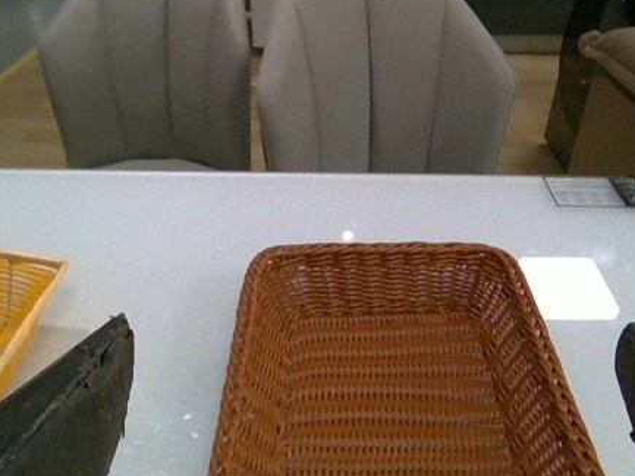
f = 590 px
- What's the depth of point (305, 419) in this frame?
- 0.480 meters
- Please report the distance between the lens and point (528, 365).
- 0.471 meters
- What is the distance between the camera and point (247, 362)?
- 0.467 meters
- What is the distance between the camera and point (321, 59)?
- 0.985 meters
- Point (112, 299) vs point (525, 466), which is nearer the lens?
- point (525, 466)
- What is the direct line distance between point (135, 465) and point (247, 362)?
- 0.113 meters
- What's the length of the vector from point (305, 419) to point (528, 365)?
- 0.185 meters
